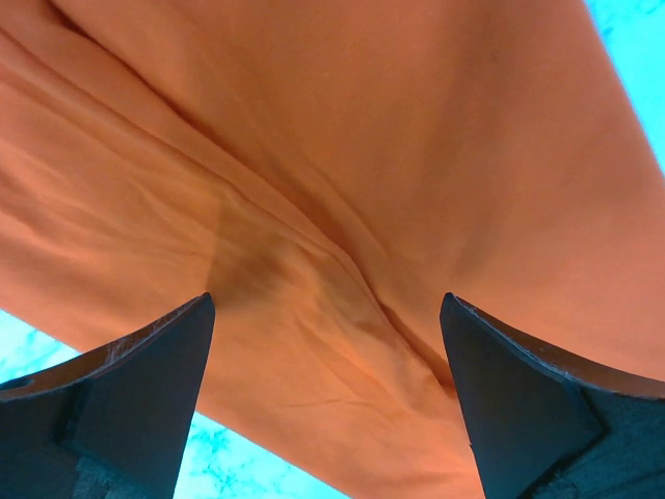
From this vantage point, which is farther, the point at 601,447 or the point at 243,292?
the point at 243,292

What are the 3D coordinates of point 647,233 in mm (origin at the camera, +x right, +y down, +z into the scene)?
(130, -7, 165)

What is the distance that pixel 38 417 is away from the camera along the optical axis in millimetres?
62

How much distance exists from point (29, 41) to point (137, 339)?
0.088m

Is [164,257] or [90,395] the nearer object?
[90,395]

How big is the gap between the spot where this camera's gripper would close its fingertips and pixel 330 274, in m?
0.017

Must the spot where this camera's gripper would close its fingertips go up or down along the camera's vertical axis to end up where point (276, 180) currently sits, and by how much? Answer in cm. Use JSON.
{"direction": "up", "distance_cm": 4.4}

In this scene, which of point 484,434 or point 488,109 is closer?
point 484,434

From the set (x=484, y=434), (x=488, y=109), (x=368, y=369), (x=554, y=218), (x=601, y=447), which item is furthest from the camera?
(x=368, y=369)

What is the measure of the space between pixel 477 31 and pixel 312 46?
4.9 centimetres

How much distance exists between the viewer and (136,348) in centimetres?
9.7

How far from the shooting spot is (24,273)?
0.482 ft

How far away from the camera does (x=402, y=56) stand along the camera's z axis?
4.77 inches

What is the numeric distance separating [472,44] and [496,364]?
3.65 inches

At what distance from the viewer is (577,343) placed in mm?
196

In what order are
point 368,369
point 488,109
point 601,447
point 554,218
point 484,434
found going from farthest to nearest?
point 368,369 → point 554,218 → point 488,109 → point 484,434 → point 601,447

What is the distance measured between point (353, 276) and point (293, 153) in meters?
0.055

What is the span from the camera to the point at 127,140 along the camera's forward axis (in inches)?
5.01

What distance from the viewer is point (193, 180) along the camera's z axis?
5.35 inches

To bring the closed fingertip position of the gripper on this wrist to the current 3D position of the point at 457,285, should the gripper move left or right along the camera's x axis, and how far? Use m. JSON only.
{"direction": "right", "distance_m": 0.055}

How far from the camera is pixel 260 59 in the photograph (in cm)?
11.8

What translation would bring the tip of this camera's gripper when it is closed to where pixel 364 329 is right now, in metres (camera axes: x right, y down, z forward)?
(0.017, 0.014, 0.029)

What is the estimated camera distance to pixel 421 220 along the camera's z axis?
0.152 metres

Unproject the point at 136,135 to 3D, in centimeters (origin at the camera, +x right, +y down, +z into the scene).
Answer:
(-6.1, -3.6, 12.7)

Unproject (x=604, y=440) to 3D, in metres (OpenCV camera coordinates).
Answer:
(0.042, 0.029, 0.062)

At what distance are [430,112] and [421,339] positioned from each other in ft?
0.331
